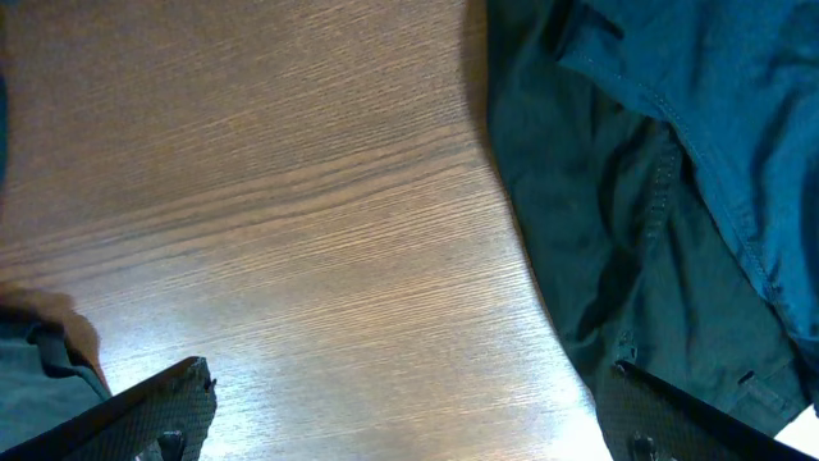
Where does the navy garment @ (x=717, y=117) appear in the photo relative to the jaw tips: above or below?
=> above
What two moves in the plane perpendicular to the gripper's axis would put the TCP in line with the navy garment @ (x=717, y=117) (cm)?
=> 14.7 centimetres right, then 3.8 centimetres up
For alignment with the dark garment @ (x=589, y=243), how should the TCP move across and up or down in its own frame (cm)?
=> 10.4 centimetres right, then 3.5 centimetres down
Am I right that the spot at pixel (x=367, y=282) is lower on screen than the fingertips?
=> no
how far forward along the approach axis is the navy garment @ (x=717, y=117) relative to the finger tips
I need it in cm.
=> ~12.9 centimetres
